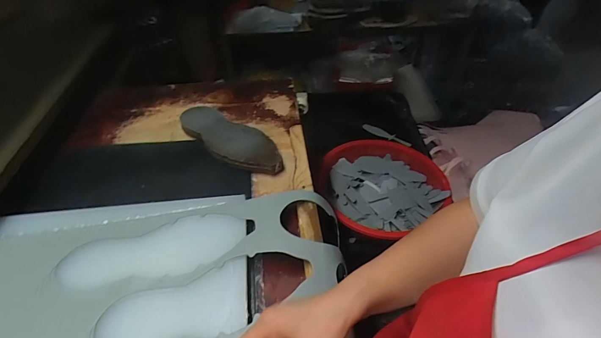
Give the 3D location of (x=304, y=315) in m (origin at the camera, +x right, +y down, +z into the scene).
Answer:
(0.004, 0.133, 0.307)

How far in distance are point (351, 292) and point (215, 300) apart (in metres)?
0.200

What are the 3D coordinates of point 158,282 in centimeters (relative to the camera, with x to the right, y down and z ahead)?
(-18.7, 15.0, 44.6)

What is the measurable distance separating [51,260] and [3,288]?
5.7 cm

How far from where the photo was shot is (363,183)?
102.9cm

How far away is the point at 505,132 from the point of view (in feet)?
5.255

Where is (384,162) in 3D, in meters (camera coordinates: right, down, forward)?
(0.285, -0.022, 1.140)

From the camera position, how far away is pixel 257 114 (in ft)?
2.501

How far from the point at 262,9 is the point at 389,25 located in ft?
1.754

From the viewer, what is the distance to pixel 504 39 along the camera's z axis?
5.288ft

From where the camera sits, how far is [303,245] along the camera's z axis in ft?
1.572

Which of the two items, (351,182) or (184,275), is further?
(351,182)

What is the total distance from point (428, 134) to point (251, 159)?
128.6 centimetres

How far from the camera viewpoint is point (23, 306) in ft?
1.365

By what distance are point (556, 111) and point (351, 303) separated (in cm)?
190.8

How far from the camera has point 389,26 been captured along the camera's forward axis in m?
1.430

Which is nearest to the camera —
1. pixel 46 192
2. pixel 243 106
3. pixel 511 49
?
pixel 46 192

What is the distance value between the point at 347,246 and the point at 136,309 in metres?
0.707

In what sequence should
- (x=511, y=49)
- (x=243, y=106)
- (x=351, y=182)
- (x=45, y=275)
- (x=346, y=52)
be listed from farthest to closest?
(x=346, y=52) > (x=511, y=49) > (x=351, y=182) > (x=243, y=106) > (x=45, y=275)

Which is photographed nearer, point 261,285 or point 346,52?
point 261,285

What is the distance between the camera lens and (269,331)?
1.002 ft

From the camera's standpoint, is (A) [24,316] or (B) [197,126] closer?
(A) [24,316]

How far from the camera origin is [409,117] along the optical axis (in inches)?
59.39
